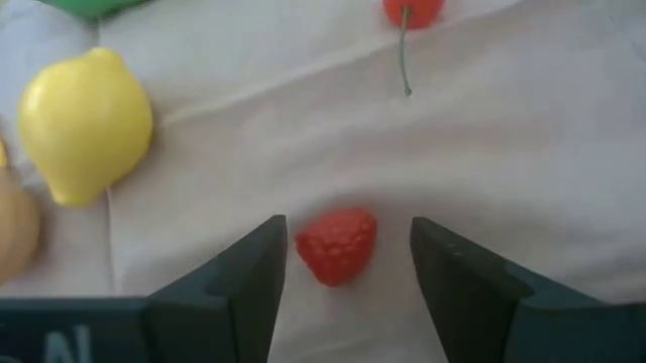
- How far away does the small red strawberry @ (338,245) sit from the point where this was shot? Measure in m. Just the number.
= 0.105
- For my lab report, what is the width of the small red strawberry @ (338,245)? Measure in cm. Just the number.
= 2.8
